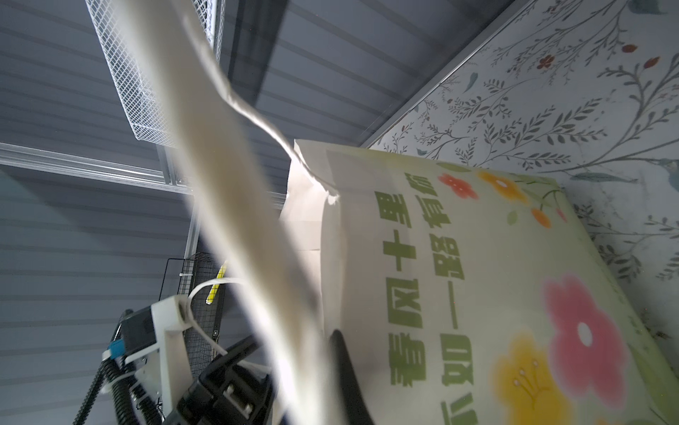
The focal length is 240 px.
Q: distance between the surface at (542, 234) and the surface at (601, 234) (centimetres)?
Answer: 10.8
Can you tell if the surface at (399, 58) is more than 20 centimeters away from the camera? True or false?
Answer: True.
From the camera, how far is the surface at (134, 335) (centimetres)?
Answer: 20.7
Would the surface at (601, 234) be more than 9 centimeters from the camera in this shot? True or false?
Answer: True.
